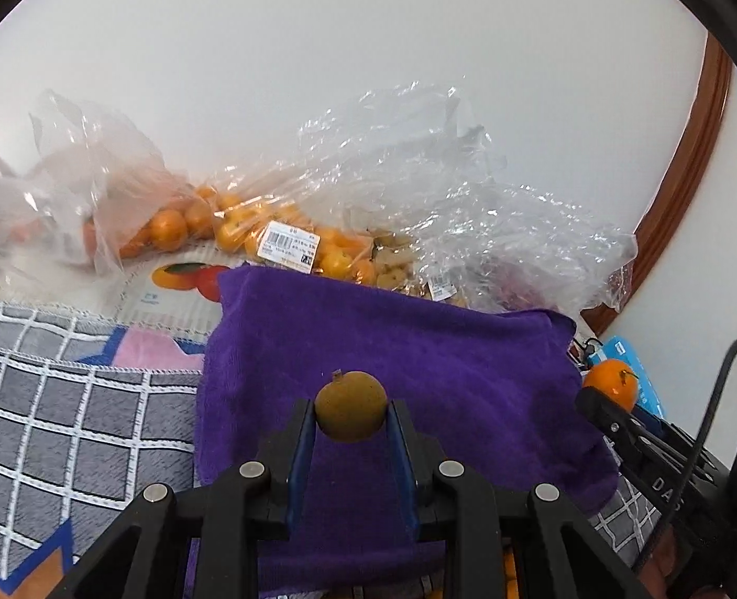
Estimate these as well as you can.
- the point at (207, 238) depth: 30 centimetres
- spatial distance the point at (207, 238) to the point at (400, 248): 20 centimetres
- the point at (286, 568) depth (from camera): 10 centimetres
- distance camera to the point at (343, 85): 29 centimetres
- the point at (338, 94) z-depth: 30 centimetres
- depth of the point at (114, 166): 16 centimetres
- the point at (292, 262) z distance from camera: 29 centimetres
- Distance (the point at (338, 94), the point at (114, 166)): 24 centimetres
